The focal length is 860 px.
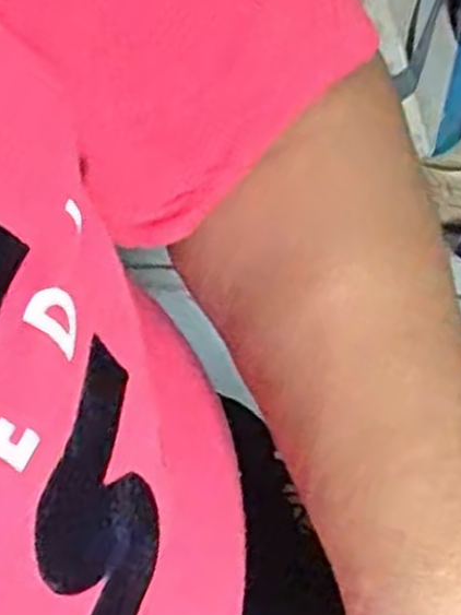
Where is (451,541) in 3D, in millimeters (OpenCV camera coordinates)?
(54, 57, 203)

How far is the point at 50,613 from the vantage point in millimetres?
163

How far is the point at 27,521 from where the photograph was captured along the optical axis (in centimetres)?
15.6

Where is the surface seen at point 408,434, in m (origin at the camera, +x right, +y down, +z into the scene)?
(0.046, 0.032, 0.216)

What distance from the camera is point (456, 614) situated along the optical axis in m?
0.196

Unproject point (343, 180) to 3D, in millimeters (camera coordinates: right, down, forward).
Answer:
(33, -37, 245)

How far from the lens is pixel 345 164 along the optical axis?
0.248 meters

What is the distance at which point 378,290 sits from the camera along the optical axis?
0.765 feet

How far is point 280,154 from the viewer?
0.809ft

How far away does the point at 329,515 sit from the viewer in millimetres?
220

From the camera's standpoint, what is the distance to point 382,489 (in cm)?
21.2

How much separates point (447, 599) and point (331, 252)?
0.094 m

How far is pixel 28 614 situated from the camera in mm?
158
